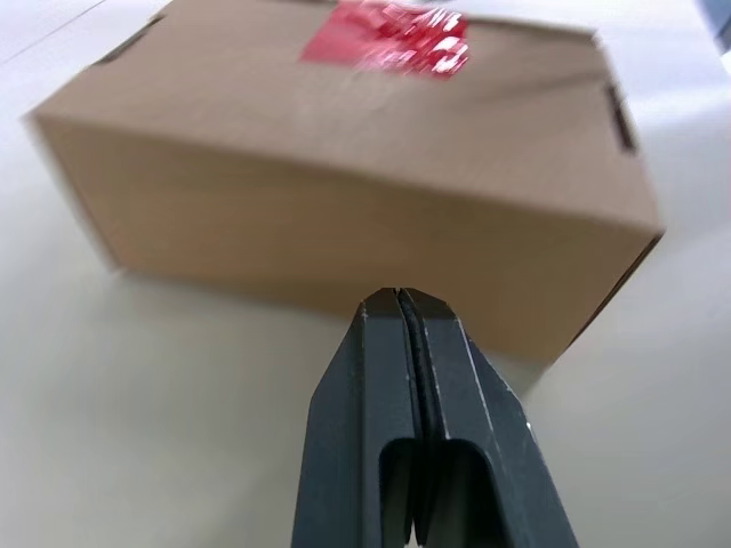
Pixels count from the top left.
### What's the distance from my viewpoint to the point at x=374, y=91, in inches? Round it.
Approximately 5in.

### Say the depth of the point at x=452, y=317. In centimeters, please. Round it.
Depth: 7cm.

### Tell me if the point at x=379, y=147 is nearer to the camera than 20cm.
yes

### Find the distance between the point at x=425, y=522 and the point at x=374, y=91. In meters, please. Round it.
approx 0.11m

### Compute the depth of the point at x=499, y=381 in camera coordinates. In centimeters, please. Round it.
It's about 6cm away.

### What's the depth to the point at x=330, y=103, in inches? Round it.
Its depth is about 5in.

